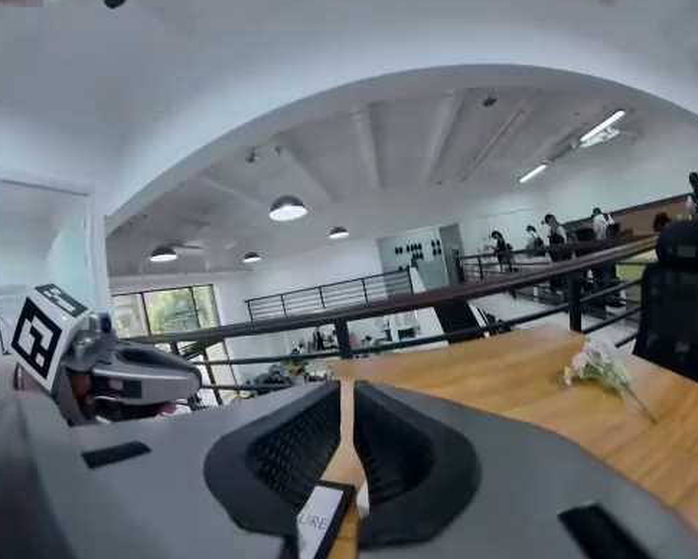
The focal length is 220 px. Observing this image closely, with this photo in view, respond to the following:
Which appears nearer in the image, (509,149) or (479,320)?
(509,149)

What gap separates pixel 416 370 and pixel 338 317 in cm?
48.0

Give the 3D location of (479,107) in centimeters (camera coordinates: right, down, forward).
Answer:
(221.3, -292.6, 278.0)

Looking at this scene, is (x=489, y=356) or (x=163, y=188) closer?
(x=489, y=356)

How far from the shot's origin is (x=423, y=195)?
6125 mm

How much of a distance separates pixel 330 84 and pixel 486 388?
4.877 feet

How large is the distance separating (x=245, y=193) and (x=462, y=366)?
514.0cm

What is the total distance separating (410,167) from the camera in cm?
505.8

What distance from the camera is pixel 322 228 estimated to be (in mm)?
6600

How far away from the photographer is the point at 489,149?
3.980 meters

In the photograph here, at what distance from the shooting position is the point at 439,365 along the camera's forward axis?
0.746 metres

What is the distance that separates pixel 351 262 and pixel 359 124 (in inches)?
162.18

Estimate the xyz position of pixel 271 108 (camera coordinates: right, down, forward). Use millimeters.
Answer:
(-429, -946, 986)

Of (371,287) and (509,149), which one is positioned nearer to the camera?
(509,149)

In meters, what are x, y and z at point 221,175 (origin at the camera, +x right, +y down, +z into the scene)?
(-2.386, -1.950, 3.505)

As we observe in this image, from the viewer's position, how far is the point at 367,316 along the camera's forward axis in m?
1.074

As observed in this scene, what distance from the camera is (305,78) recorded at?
0.942 meters

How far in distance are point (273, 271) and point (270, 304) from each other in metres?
1.147

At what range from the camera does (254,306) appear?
23.950 feet

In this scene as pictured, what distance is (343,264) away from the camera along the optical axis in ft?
22.182

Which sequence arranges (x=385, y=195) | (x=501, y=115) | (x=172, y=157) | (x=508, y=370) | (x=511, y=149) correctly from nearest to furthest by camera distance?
(x=508, y=370)
(x=172, y=157)
(x=501, y=115)
(x=511, y=149)
(x=385, y=195)

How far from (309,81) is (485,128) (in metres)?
4.251

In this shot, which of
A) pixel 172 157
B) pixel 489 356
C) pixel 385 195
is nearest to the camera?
pixel 489 356
